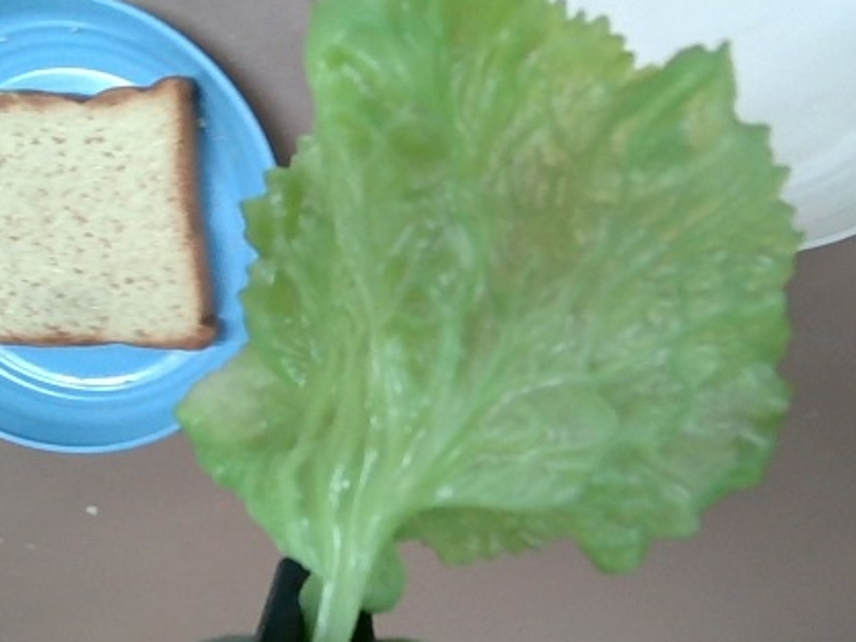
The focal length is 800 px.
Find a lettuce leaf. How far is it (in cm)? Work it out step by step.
Position in the image: (525, 239)
Edges: (244, 297), (760, 472)
Apparent size = √((760 - 244)² + (472 - 297)²) = 545 px
Real size ≈ 8.7 cm
Distance = focal length × real size / apparent size = 800 × 8.7 / 545 = 12.8 cm
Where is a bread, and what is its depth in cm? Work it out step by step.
Position in the image: (40, 223)
Edges: (31, 92), (51, 344)
Apparent size = √((51 - 31)² + (344 - 92)²) = 253 px
Real size ≈ 10.6 cm
Distance = focal length × real size / apparent size = 800 × 10.6 / 253 = 33.5 cm
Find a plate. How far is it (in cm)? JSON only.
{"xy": [31, 38], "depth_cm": 32.7}
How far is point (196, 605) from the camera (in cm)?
40.5
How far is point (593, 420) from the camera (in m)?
0.12
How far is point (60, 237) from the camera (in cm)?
33.4
